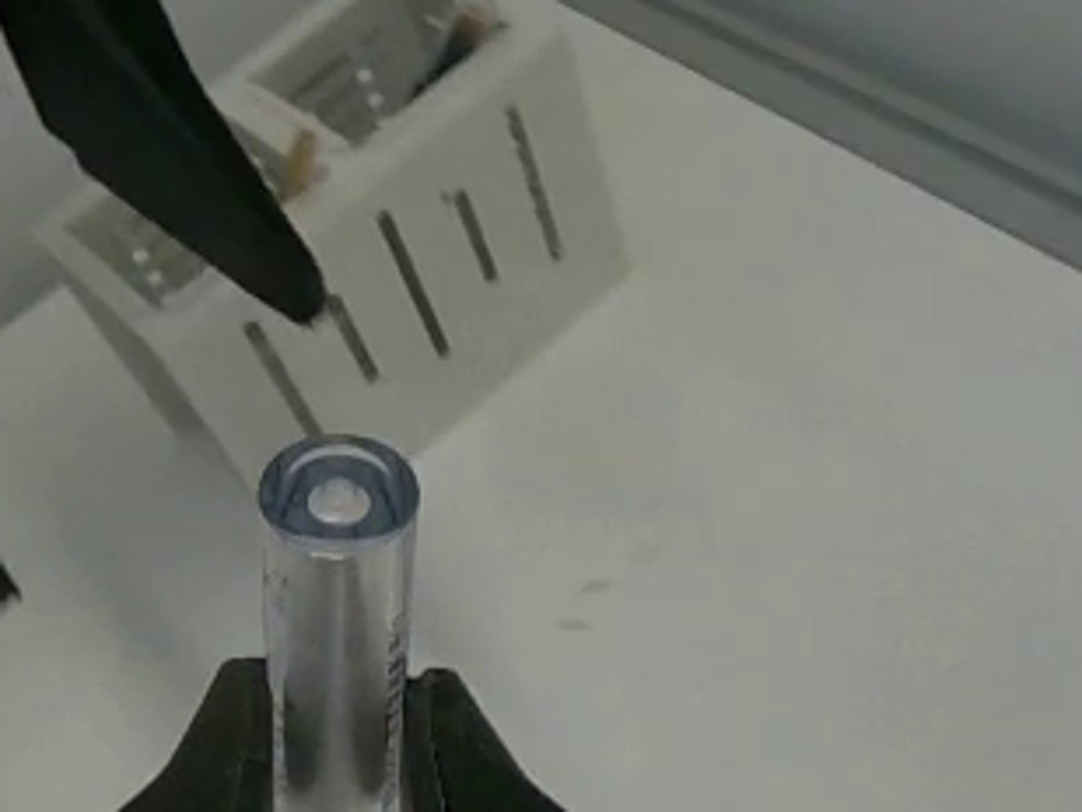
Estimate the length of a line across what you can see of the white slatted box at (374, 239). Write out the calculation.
Real span ≈ 16.0 cm
Endpoints: (239, 71), (494, 387)
Span in pixels = √((494 − 239)² + (387 − 71)²) = 406 px
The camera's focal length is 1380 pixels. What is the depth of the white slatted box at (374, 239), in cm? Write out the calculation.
Distance from the camera = focal length × real span ÷ span in pixels = 1380 × 16.0 ÷ 406 = 54.4 cm
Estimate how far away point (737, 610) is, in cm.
47.5
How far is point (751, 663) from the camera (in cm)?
46.2
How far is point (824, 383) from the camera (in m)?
0.519
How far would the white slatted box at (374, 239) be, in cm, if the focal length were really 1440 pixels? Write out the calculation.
Distance from the camera = focal length × real span ÷ span in pixels = 1440 × 16.0 ÷ 406 = 56.7 cm
